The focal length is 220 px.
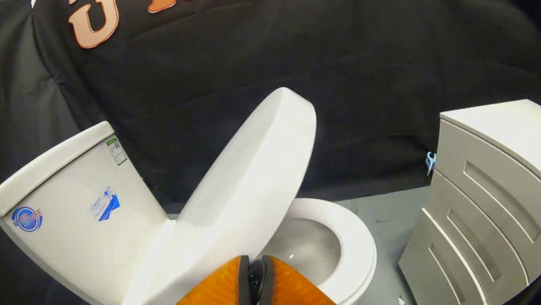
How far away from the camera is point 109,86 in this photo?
3.121 feet

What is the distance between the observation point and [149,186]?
52.77 inches

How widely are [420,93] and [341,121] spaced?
1.684 ft

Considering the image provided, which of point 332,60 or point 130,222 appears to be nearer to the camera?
point 130,222

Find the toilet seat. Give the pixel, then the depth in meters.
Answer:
(358, 256), 0.342 meters

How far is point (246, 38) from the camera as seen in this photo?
2.854 ft

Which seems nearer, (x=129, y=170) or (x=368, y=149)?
(x=129, y=170)

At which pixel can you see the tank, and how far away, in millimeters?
[77, 213], 290 millimeters

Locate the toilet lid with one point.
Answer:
(247, 186)

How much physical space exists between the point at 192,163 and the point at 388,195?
1.16m

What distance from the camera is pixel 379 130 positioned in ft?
3.64

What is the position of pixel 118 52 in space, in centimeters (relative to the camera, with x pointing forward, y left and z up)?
(84.4, 77.4, 62.0)

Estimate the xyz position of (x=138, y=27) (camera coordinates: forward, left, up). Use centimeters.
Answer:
(78.2, 63.3, 73.0)

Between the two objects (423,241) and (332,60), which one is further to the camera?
(332,60)

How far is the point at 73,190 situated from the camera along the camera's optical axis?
0.982 ft

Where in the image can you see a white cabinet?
[490,220]

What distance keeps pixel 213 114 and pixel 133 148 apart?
592 millimetres

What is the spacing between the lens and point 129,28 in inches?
30.56

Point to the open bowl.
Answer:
[306,248]

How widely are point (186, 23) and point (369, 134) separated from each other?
44.11 inches

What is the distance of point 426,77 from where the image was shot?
0.90 m

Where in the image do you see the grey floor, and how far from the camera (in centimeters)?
(393, 220), 96.1 centimeters

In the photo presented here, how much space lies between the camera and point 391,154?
1183 millimetres
